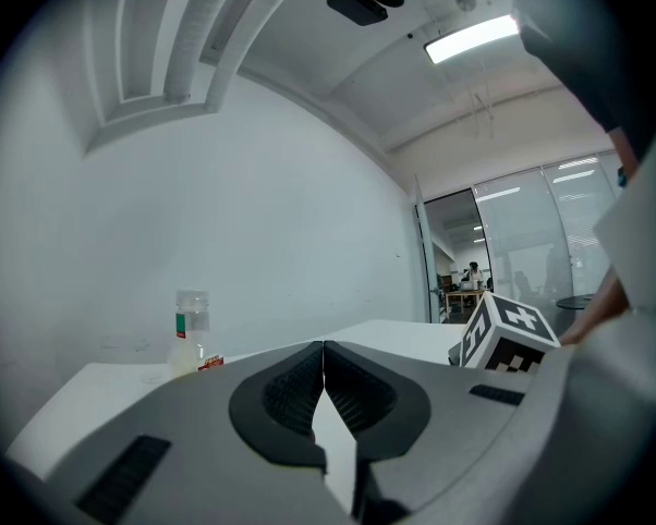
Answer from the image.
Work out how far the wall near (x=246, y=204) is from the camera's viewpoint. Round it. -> Around 0.68 meters.
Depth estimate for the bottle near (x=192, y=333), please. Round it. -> Around 0.15 meters.
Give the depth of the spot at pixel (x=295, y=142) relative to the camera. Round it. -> Around 0.94 meters.
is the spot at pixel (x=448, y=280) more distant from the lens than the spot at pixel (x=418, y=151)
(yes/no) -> Yes.
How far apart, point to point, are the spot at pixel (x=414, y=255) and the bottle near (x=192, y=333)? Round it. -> Around 2.42 meters.
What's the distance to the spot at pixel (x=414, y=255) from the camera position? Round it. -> Around 2.14 meters.
